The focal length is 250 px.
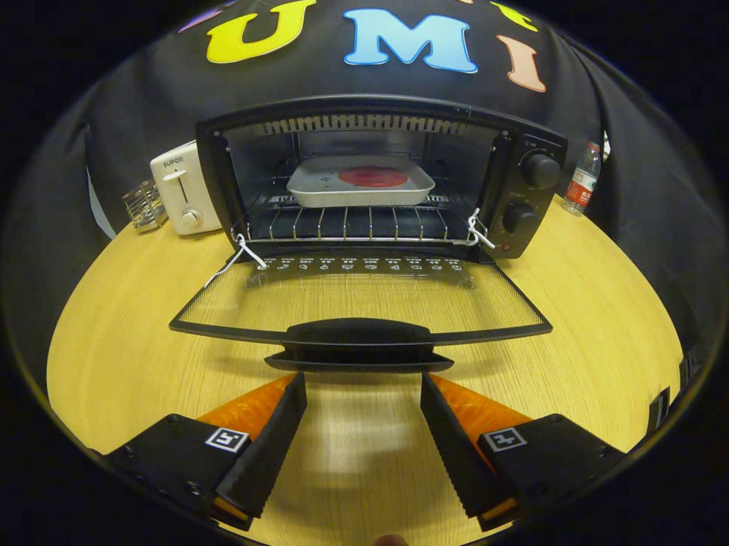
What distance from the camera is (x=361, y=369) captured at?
139 millimetres

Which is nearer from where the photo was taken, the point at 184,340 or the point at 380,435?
the point at 380,435

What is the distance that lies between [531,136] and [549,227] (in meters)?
0.255

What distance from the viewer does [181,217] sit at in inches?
10.95

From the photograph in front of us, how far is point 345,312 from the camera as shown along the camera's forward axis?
0.213m

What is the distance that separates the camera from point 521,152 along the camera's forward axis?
15.6cm

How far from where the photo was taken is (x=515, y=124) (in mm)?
138

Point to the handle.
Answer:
(358,334)

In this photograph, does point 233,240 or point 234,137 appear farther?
point 233,240

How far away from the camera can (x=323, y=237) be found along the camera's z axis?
0.244 meters

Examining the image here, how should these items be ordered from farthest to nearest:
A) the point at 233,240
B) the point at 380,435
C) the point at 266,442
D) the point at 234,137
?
the point at 233,240, the point at 234,137, the point at 380,435, the point at 266,442

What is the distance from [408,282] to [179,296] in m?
0.257

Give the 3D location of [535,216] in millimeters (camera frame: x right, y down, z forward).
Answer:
(170, -67, 201)

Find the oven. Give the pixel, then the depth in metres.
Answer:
(377, 178), 0.263 metres

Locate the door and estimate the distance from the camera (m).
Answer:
(358, 304), 0.218 m

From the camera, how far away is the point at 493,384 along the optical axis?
0.160 metres

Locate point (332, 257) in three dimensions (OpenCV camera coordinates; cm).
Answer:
(-3.2, -1.8, 25.3)

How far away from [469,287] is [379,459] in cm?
19.0

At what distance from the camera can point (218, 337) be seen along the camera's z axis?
142mm

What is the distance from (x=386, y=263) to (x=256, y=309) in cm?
13.6
